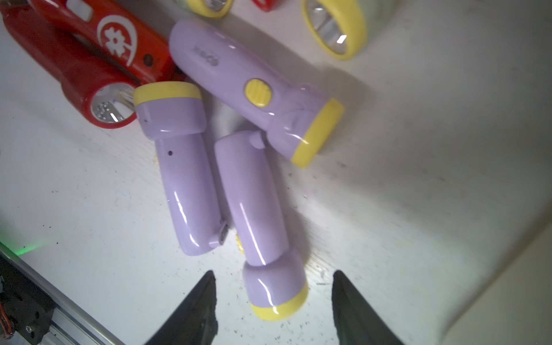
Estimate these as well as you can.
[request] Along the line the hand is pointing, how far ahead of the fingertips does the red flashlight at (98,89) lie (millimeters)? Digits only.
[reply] 86
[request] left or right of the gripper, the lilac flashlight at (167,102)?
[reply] left
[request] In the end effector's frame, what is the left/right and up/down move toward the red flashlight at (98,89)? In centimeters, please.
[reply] left: 12.8; up: 7.5
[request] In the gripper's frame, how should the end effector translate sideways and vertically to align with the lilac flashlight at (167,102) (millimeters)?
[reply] left: 71; up: 69
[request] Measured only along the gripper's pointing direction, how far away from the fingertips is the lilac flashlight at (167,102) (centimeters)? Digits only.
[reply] 6.8
